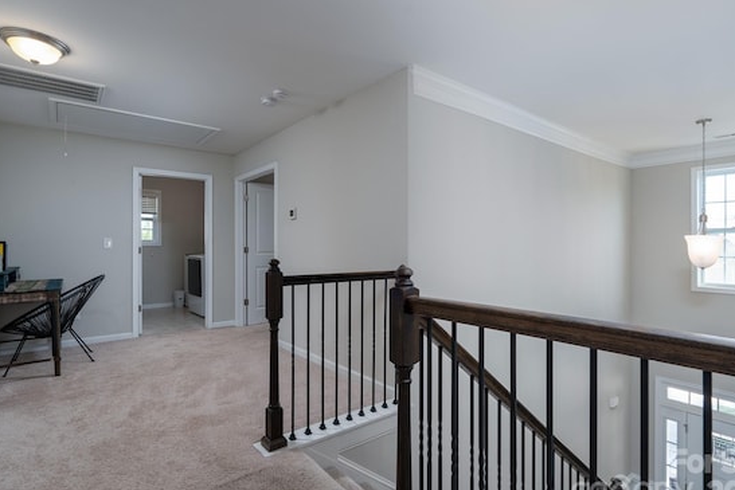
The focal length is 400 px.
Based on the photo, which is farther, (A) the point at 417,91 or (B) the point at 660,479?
(B) the point at 660,479

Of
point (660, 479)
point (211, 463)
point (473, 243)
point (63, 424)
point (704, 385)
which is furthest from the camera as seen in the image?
point (660, 479)

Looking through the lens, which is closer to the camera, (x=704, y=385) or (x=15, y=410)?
(x=704, y=385)

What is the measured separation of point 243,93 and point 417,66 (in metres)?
1.48

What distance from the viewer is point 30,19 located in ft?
7.45

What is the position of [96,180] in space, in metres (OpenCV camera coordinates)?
(-3.06, -0.73, 4.56)

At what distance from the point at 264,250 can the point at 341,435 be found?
3.57 meters

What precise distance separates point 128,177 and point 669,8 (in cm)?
522

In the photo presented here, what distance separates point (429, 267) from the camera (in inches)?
117

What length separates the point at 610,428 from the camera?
516 centimetres

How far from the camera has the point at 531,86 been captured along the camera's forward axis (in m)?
3.14

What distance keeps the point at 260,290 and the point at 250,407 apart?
286 cm

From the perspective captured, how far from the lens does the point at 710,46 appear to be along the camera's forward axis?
2479 millimetres

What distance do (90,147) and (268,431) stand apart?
4060 mm

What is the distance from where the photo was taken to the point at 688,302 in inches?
196

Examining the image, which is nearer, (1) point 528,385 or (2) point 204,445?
(2) point 204,445

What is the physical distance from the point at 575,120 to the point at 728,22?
1.71 meters

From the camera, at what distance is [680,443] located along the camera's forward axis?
200 inches

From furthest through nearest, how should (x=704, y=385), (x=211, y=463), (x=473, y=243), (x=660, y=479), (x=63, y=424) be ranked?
(x=660, y=479), (x=473, y=243), (x=63, y=424), (x=211, y=463), (x=704, y=385)

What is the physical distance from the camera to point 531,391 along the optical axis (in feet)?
12.4

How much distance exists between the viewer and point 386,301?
2841mm

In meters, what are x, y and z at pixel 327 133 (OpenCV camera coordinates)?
(-0.37, -1.03, 3.65)

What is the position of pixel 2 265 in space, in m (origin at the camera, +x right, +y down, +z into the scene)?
(-3.19, 0.17, 3.55)
